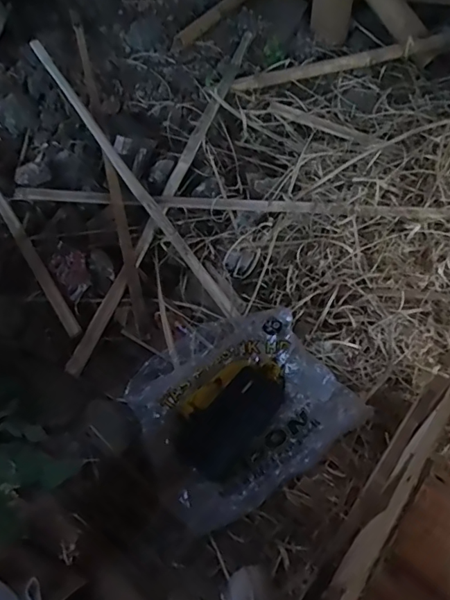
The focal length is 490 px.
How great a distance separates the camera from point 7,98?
1.06 metres

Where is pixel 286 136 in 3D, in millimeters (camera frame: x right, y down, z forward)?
(133, -357, 1063)

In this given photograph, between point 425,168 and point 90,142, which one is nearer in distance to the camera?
point 425,168

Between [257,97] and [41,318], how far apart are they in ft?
2.27

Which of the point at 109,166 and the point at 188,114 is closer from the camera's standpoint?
the point at 109,166

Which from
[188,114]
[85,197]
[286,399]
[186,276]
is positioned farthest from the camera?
[188,114]

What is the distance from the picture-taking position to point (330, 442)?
651 mm

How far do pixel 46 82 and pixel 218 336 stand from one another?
742mm

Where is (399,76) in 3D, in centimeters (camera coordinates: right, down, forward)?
(41.0, -52.6, 114.7)

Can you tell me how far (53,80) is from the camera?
1.08 m

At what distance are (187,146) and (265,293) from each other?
390mm

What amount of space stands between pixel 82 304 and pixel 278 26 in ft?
2.90

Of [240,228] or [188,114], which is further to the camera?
[188,114]

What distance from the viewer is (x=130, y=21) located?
1.20 meters

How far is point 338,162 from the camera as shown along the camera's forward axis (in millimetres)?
946

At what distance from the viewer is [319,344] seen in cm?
77.4

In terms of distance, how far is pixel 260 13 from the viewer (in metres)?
1.24

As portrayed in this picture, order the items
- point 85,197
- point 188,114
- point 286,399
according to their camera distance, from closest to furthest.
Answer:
point 286,399, point 85,197, point 188,114

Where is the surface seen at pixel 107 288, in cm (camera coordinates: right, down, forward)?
(-20.6, -1.9, 85.4)

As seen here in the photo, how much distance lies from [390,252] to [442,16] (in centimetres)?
81.9

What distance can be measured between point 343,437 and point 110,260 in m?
0.49

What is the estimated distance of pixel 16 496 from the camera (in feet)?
1.85

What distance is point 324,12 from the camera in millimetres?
1166
